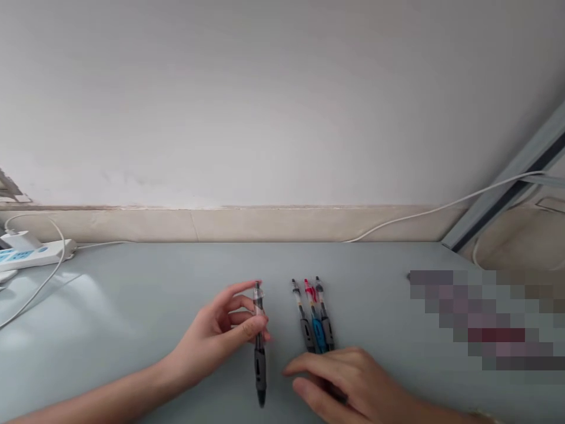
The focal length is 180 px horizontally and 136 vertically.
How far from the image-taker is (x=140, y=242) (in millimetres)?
433

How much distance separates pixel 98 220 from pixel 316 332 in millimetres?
545

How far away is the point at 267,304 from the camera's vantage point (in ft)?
1.014

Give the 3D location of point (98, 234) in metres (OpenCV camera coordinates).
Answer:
(-0.478, 0.078, 0.404)

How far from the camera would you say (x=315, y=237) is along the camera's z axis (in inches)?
19.53

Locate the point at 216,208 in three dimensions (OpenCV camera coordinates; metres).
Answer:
(-0.157, -0.013, 0.409)

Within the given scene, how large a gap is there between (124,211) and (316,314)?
1.581 feet

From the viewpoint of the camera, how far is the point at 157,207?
391 mm

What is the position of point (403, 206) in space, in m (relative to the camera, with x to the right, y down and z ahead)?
(0.269, -0.018, 0.475)

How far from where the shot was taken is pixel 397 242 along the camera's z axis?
536 millimetres

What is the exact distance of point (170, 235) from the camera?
434 mm

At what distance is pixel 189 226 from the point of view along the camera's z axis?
16.91 inches

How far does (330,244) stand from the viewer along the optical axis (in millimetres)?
505

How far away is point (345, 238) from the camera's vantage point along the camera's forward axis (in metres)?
0.504
